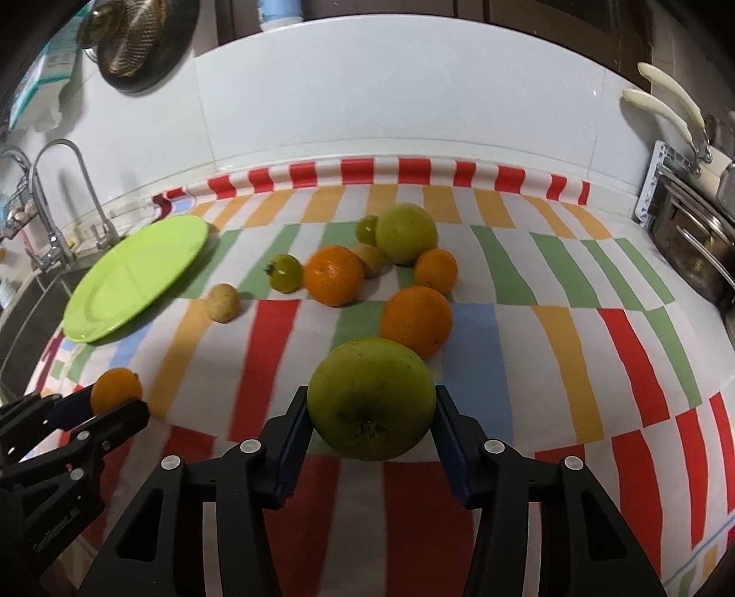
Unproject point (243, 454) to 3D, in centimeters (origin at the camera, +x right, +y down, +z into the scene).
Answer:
(-3.8, 4.1, 7.0)

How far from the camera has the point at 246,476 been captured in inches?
2.43

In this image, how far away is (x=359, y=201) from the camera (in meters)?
0.316

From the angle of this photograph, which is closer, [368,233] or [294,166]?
[368,233]

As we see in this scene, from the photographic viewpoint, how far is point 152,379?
0.157m

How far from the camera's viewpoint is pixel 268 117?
0.301 meters

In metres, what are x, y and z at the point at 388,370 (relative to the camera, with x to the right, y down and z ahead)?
(0.006, 0.018, 0.093)

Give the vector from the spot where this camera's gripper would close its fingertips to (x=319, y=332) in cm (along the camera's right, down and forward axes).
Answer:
(-3.4, -2.6, 5.3)

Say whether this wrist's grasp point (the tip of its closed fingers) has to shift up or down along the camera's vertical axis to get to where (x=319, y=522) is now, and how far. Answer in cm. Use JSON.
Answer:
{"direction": "down", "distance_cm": 5.9}

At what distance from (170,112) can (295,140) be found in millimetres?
229

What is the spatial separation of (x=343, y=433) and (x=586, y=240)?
0.336m

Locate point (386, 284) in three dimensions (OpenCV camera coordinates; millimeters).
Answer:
(11, -24, 212)

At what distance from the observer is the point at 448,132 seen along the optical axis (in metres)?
0.309

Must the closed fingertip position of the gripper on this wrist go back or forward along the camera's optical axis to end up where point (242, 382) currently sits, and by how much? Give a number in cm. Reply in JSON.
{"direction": "forward", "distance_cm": 2.8}

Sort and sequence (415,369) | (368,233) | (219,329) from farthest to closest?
(368,233), (219,329), (415,369)

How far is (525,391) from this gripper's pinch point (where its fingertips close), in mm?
91

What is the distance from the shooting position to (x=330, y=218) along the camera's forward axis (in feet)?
0.950

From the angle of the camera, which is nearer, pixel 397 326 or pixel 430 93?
pixel 397 326

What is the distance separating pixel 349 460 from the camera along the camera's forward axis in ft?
0.411

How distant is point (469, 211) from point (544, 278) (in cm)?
12.5

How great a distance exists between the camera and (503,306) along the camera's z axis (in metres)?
0.192

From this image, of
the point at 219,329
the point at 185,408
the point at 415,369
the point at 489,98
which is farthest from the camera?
the point at 489,98

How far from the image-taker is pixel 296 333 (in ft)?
0.599

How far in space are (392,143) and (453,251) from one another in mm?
200

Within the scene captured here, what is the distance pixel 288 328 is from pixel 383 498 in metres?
0.123

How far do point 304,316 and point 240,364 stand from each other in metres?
0.055

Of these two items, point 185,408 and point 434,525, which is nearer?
point 434,525
